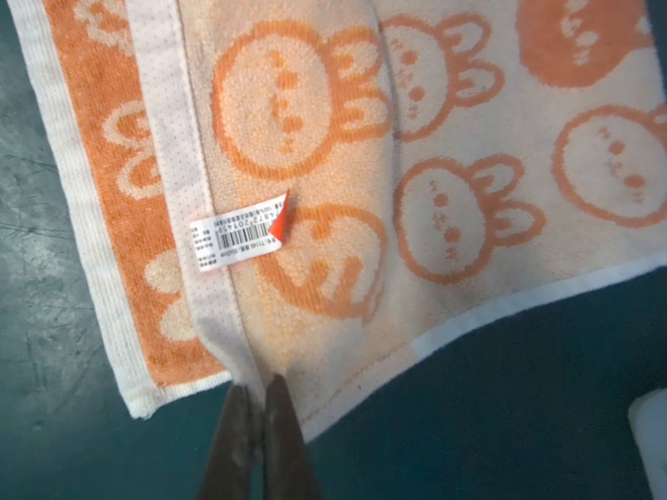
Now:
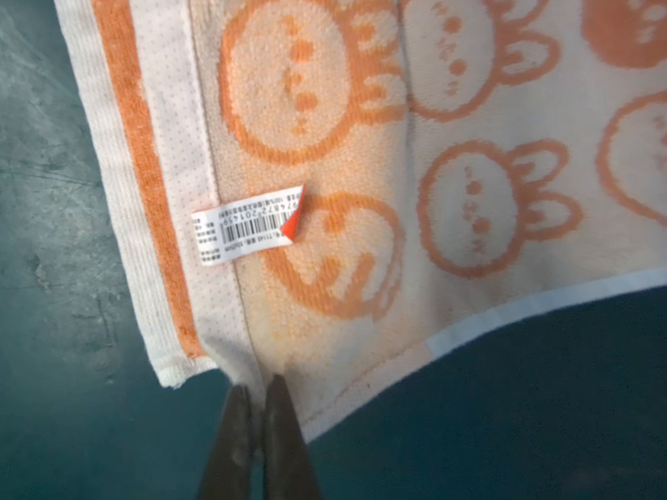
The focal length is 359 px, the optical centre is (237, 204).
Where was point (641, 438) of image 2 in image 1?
[566, 474]
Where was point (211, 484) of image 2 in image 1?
on the gripper
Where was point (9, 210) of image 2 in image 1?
out of view
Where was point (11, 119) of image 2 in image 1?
out of view
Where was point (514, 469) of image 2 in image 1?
out of view
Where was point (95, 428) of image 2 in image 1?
[22, 477]
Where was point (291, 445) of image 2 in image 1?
on the gripper
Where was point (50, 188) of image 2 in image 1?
out of view
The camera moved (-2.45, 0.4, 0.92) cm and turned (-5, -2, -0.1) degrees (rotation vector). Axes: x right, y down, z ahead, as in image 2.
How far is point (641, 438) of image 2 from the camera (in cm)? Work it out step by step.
Same point in image 1: (566, 474)
Lens distortion: small, but non-square pixels can throw off triangulation
Depth: about 16.8 cm
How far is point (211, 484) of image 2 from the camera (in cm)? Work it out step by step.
Same point in image 1: it moves with the camera, so can't triangulate
Depth: about 6.4 cm
